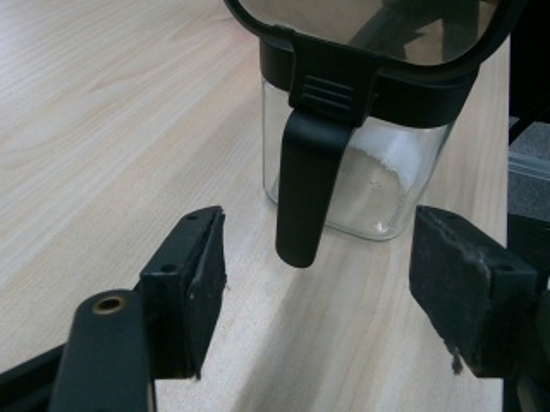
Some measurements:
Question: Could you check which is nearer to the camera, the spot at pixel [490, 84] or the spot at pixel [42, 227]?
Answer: the spot at pixel [42, 227]

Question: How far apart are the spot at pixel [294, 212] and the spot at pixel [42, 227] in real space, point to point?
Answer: about 12.4 cm

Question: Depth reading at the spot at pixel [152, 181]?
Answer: about 19.4 cm

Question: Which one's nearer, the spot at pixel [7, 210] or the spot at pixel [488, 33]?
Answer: the spot at pixel [488, 33]

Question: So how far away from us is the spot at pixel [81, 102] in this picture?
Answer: about 24.0 cm

